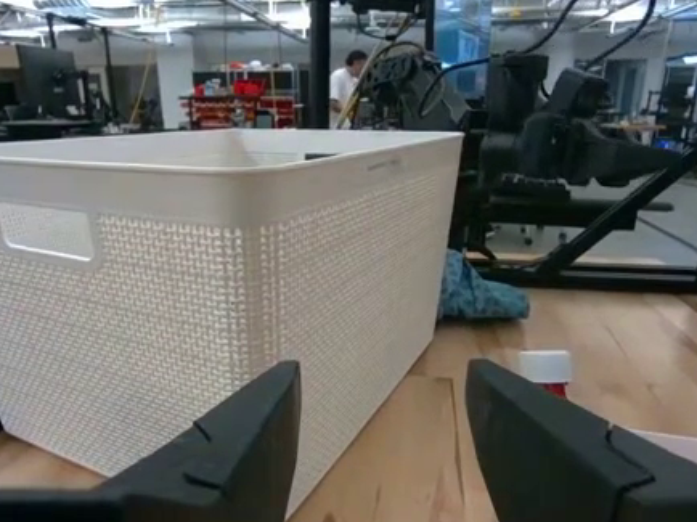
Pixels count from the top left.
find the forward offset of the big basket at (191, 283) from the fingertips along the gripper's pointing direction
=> About 137 mm.
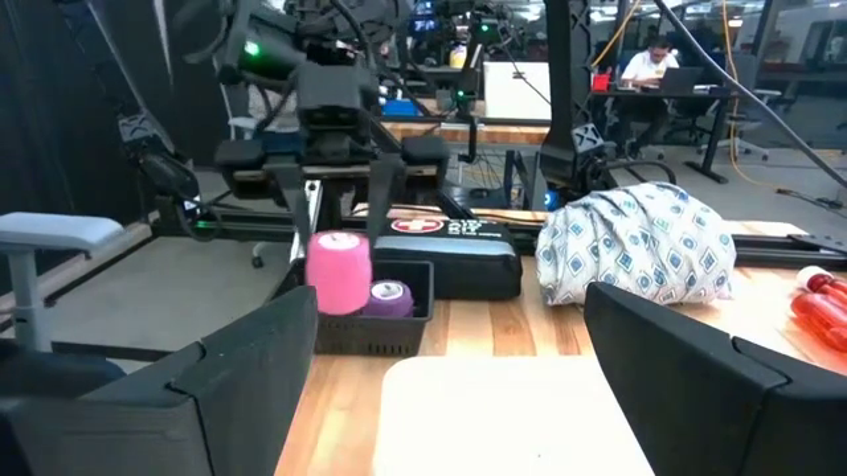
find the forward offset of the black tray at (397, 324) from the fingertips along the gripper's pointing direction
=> About 233 mm.
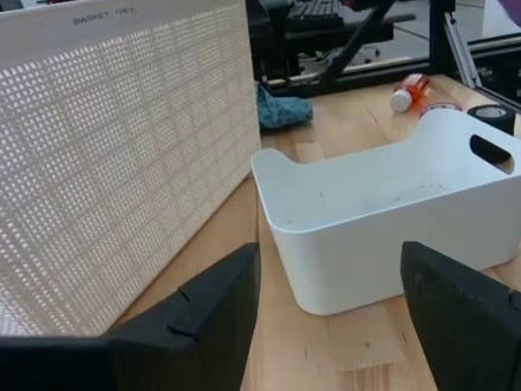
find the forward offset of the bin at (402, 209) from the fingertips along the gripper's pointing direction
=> About 121 mm.
